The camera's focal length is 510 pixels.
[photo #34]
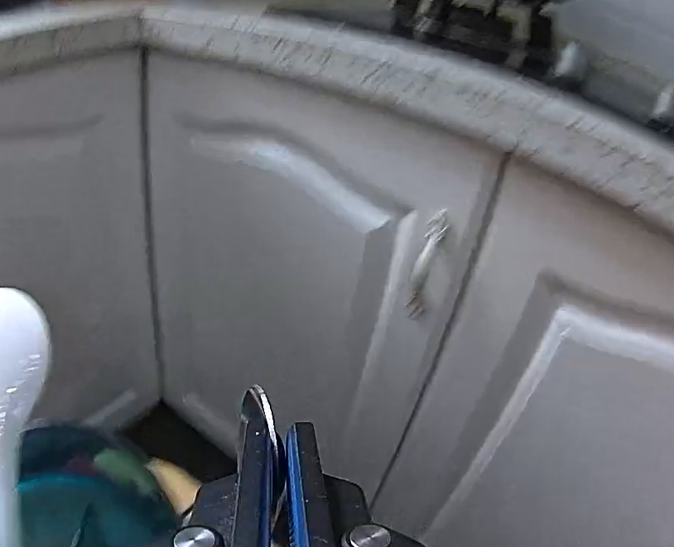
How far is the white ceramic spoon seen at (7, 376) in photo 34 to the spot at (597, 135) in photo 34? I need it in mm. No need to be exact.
around 367 mm
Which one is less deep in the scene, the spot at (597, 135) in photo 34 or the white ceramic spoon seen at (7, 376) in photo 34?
the white ceramic spoon seen at (7, 376) in photo 34
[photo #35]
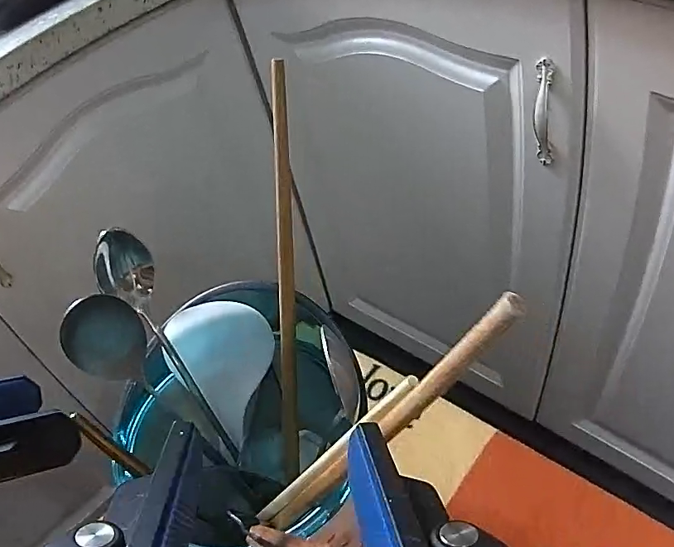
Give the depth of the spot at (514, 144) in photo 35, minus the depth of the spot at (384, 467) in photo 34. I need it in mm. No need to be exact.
-140 mm
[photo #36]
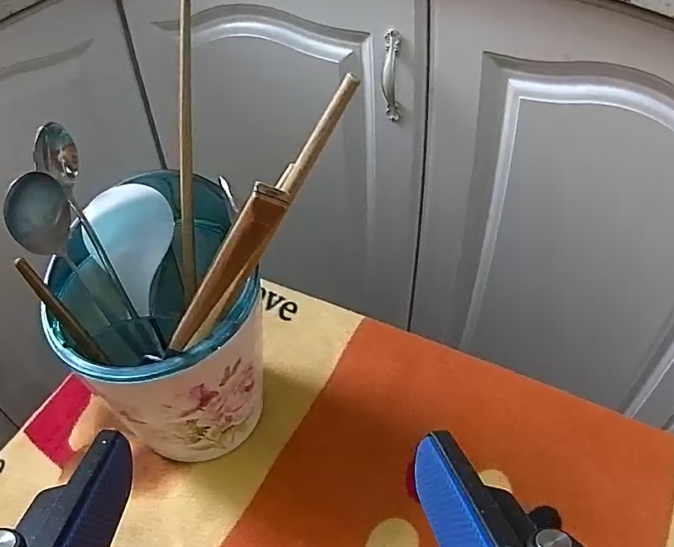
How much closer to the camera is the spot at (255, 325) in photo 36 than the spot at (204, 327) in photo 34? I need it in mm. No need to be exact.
482 mm
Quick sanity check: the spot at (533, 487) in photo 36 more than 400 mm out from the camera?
no
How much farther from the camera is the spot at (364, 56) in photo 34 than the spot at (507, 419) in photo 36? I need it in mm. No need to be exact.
72 mm
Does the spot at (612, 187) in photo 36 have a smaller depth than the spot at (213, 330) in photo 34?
yes
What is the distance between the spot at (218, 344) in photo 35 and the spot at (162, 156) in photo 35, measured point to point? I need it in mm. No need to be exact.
around 450 mm
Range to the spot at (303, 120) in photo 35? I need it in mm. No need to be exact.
around 684 mm
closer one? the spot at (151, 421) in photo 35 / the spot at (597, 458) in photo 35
the spot at (151, 421) in photo 35
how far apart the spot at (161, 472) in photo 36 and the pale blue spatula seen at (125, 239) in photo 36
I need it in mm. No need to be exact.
around 149 mm
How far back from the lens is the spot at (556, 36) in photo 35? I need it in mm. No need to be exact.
around 367 mm
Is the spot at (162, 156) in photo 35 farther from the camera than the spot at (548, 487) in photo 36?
yes
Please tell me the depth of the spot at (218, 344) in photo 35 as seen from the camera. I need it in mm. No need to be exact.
around 238 mm
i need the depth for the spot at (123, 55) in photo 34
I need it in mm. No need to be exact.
around 539 mm
